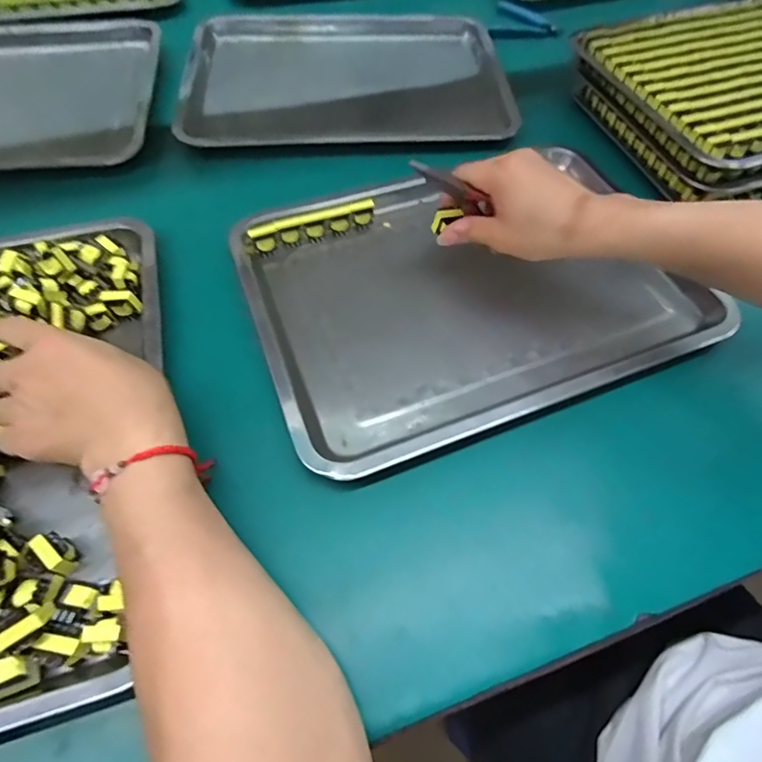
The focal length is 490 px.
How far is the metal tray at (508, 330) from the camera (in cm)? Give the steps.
Endpoints: (295, 451), (737, 304)
True size ≈ 43.7 cm
Apparent size = √((737 - 295)² + (451 - 304)²) = 466 px
Depth = focal length × true size / apparent size = 490 × 43.7 / 466 = 46.0 cm
